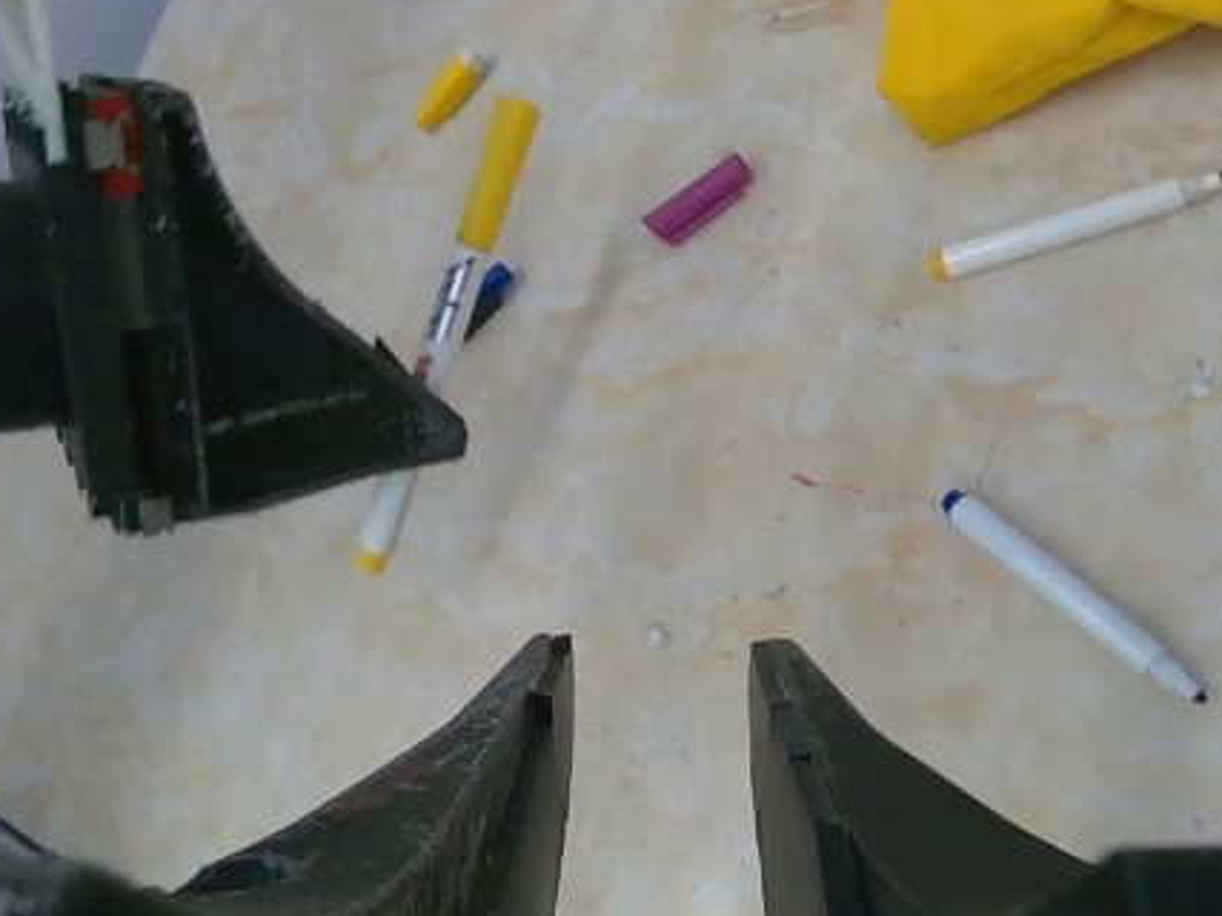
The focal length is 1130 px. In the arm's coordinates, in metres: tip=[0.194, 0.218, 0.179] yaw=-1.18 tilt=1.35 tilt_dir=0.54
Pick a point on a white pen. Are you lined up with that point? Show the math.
White pen: pixel (974, 519)
Going straight down, the gripper lands at: (1026, 843)
Gap right in the picture ≈ 0.000 m
Gap up in the picture ≈ 0.083 m
Picture right, in the arm's axes = (cos(yaw), sin(yaw)) = (cos(-1.18), sin(-1.18)) = (0.381, -0.925)
Picture up, in the arm's axes = (-sin(yaw), cos(yaw)) = (0.925, 0.381)
Move = gap right * picture right + gap up * picture up = 0.000 * (0.381, -0.925) + 0.083 * (0.925, 0.381) = (0.077, 0.032) m
Goal = tip + move = (0.194, 0.218) + (0.077, 0.032) = (0.271, 0.250) m
Length of the move = sqrt(0.077^2 + 0.032^2) = 0.083 m
Lined up (within 0.02 m)? 0.083 >= 0.02, so no
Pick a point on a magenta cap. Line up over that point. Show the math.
Magenta cap: pixel (722, 184)
Going straight down, the gripper lands at: (1026, 843)
Gap right in the picture ≈ -0.072 m
Gap up in the picture ≈ 0.225 m
Picture right, in the arm's axes = (cos(yaw), sin(yaw)) = (cos(-1.18), sin(-1.18)) = (0.381, -0.925)
Picture up, in the arm's axes = (-sin(yaw), cos(yaw)) = (0.925, 0.381)
Move = gap right * picture right + gap up * picture up = -0.072 * (0.381, -0.925) + 0.225 * (0.925, 0.381) = (0.181, 0.152) m
Goal = tip + move = (0.194, 0.218) + (0.181, 0.152) = (0.375, 0.370) m
Length of the move = sqrt(0.181^2 + 0.152^2) = 0.236 m
Lined up before moving (within 0.02 m)? 0.236 >= 0.02, so no
